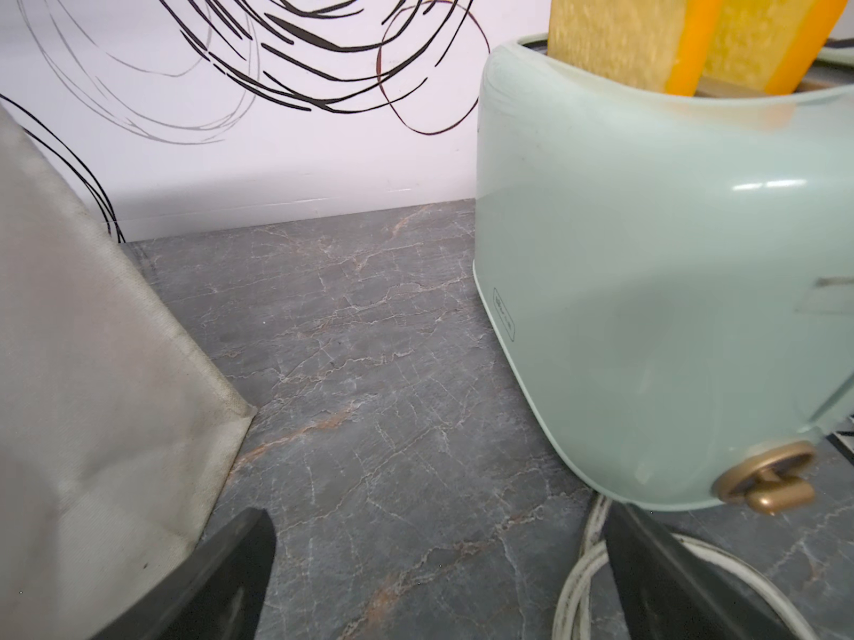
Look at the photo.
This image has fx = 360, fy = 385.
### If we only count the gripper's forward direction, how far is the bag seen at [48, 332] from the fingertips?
4.9 cm.

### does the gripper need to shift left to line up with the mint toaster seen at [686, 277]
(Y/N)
N.

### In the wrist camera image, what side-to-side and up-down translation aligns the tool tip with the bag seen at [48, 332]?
Left: 14.2 cm, then up: 2.6 cm.

